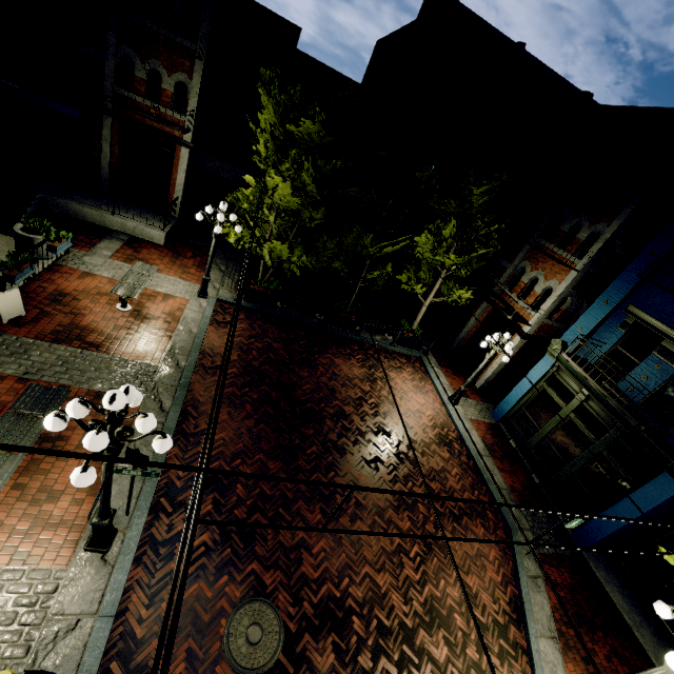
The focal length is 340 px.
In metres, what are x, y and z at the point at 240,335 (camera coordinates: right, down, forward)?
(-3.48, -0.06, 12.19)

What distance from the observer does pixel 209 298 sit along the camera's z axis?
42.5ft

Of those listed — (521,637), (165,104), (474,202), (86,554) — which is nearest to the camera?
(86,554)

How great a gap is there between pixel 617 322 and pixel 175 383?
550 inches

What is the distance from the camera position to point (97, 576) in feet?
17.9

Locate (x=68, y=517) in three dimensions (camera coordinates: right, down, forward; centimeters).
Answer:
(-473, 319, 595)

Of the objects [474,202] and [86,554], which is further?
[474,202]

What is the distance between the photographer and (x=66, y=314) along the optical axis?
957 cm

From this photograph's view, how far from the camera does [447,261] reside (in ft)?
43.9

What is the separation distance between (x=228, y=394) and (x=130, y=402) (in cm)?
533

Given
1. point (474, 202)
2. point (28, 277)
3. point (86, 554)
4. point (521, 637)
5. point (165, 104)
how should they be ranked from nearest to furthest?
point (86, 554) → point (521, 637) → point (28, 277) → point (474, 202) → point (165, 104)

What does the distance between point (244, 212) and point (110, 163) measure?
7.88m

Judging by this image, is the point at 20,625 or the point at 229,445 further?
the point at 229,445

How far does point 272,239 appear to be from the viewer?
1335 cm

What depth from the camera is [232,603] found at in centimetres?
600

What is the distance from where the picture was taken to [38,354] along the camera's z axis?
8188mm

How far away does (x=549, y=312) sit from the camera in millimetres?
13875

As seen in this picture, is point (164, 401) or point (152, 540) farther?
point (164, 401)

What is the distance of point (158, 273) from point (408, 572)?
1268 centimetres

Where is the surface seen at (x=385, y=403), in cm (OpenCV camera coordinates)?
(181, 247, 1245)

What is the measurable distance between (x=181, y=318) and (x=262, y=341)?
2832 mm

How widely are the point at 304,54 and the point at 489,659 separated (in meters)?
19.9

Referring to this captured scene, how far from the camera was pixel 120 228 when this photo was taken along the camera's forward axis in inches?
560
